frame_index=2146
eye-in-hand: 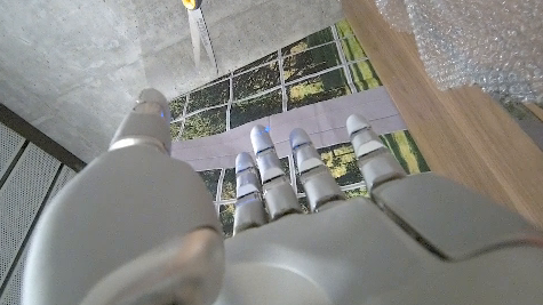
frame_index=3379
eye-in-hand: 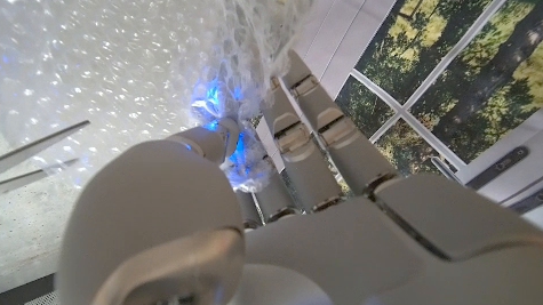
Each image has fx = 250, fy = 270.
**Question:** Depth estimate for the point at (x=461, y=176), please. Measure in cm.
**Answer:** Depth: 40.3 centimeters.

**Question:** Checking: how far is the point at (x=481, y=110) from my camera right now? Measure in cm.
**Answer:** Its depth is about 38.5 centimeters.

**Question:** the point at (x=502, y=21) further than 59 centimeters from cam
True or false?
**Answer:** false

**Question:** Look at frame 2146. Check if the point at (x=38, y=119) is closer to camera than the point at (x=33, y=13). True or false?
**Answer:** false

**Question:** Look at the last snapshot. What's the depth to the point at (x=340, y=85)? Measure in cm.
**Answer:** Approximately 53.1 centimeters.

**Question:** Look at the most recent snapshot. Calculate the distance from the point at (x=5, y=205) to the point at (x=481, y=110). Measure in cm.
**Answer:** Roughly 125.2 centimeters in a straight line.

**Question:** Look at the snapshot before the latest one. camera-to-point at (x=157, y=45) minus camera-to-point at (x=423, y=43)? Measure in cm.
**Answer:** Just about 54.4 centimeters.

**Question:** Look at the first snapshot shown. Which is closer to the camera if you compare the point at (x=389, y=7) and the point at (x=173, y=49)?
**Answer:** The point at (x=389, y=7) is the nearer one.

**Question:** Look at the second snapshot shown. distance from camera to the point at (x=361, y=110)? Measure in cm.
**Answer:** The point at (x=361, y=110) sits about 50.6 centimeters away.

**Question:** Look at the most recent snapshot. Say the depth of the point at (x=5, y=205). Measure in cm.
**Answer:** 74.4 centimeters, roughly.

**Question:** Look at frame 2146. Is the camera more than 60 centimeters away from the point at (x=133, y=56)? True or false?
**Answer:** true

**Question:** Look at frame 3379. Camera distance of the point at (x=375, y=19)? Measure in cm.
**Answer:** Roughly 46.4 centimeters from the viewpoint.

